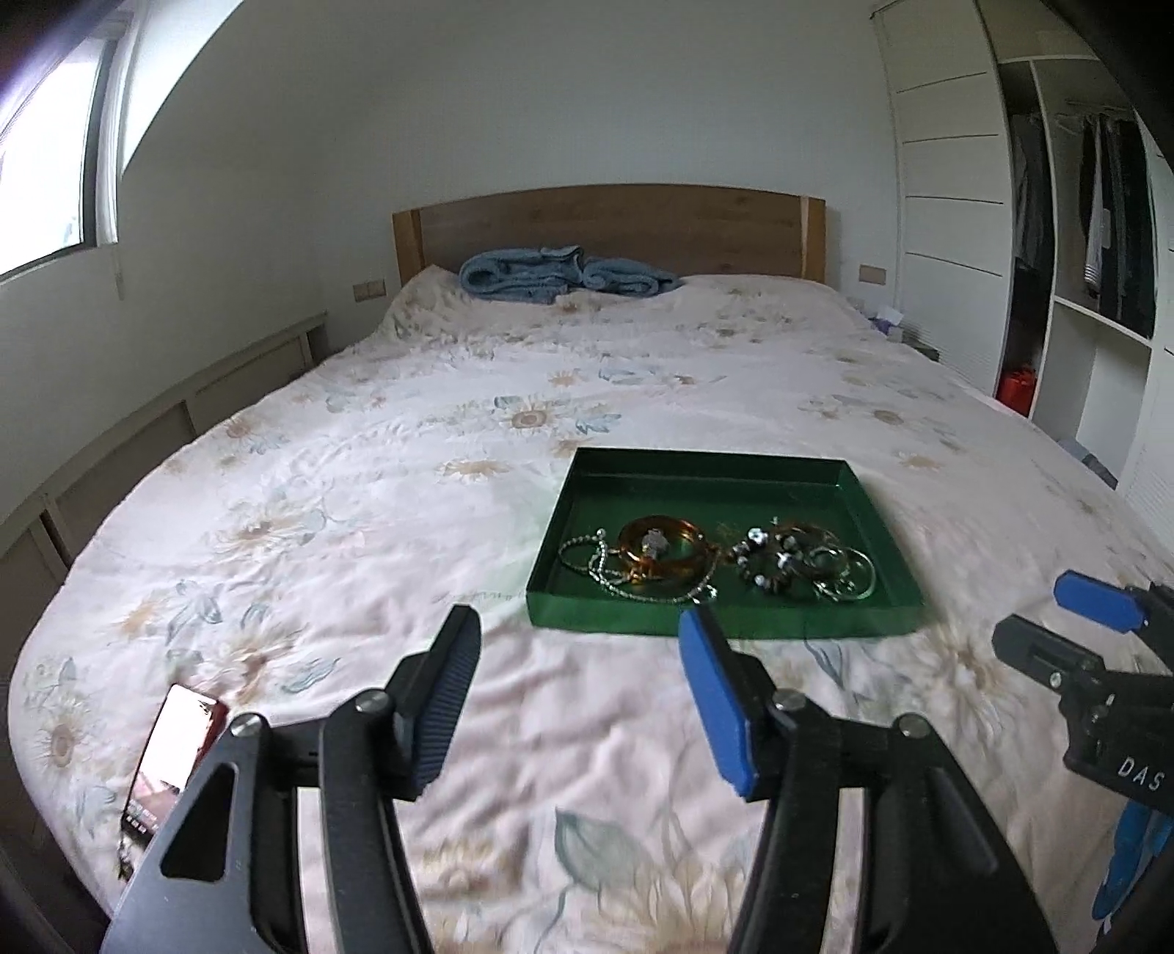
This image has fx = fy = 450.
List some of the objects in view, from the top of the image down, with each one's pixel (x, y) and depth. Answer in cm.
1. blue folded towel: [528, 275], 139.2 cm
2. blue folded towel: [624, 277], 140.8 cm
3. green tray: [726, 495], 44.5 cm
4. amber bangle: [641, 542], 37.8 cm

